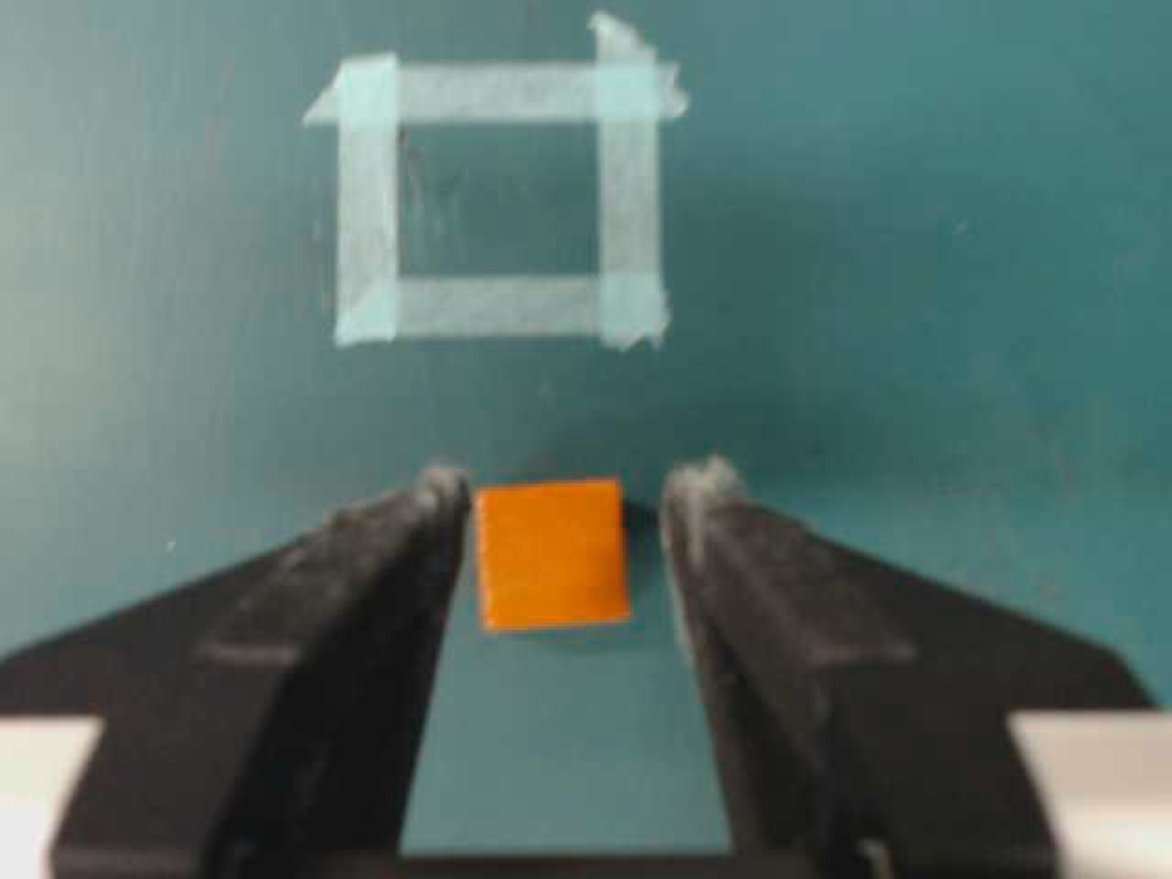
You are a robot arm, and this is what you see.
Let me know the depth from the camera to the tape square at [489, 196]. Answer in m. I'd estimate 0.243 metres.
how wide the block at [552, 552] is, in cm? Roughly 2.4 centimetres.
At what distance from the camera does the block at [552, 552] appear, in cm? Roughly 19.8 centimetres from the viewpoint.
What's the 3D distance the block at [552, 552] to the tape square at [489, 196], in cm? Looks like 8.4 centimetres.
